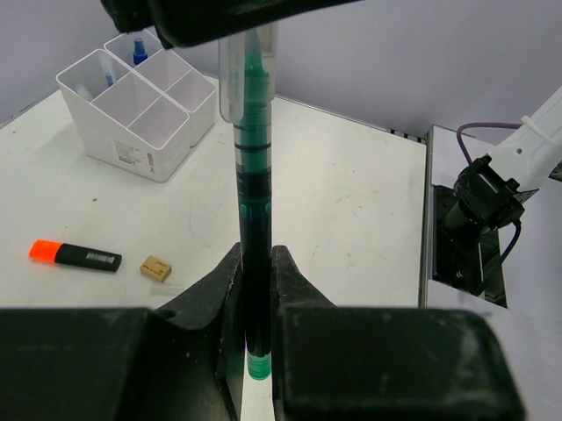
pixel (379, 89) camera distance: 71.7 cm
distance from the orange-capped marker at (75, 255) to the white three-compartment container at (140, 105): 26.1 cm
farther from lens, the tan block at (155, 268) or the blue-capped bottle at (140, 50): the blue-capped bottle
